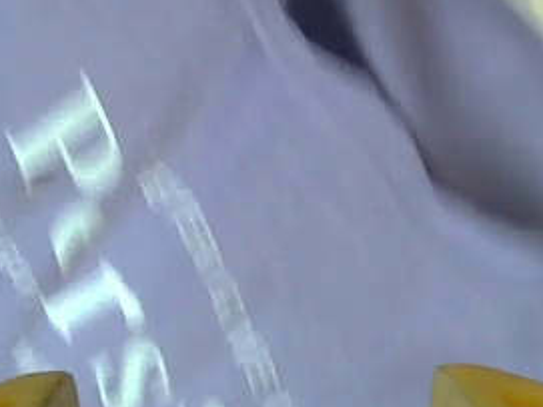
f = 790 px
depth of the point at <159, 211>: 26.8 centimetres
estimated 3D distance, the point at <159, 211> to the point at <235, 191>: 3.1 centimetres
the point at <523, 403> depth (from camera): 8.4 centimetres
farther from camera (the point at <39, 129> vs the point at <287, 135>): the point at <39, 129>
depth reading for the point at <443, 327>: 22.6 centimetres
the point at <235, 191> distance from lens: 25.3 centimetres
